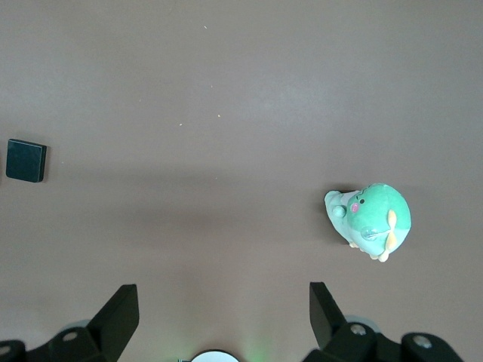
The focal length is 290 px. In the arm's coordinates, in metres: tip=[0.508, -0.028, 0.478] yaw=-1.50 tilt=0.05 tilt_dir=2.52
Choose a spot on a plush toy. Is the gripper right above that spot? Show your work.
Plush toy: pixel (371, 216)
Going straight down, the gripper lands at: (243, 175)
Offset right in the image ≈ 0.213 m
Offset up in the image ≈ -0.049 m
Image right, in the arm's axes = (cos(yaw), sin(yaw)) = (cos(-1.50), sin(-1.50)) = (0.071, -0.997)
Image up, in the arm's axes = (-sin(yaw), cos(yaw)) = (0.997, 0.071)
Move = offset right × image right + offset up × image up = 0.213 × (0.071, -0.997) + (-0.049) × (0.997, 0.071) = (-0.034, -0.216) m
Goal = tip + move = (0.508, -0.028) + (-0.034, -0.216) = (0.474, -0.244) m
Length of the move = √((-0.034)² + (-0.216)²) = 0.219 m
Lined up (within 0.02 m)? 0.219 ≥ 0.02, so no
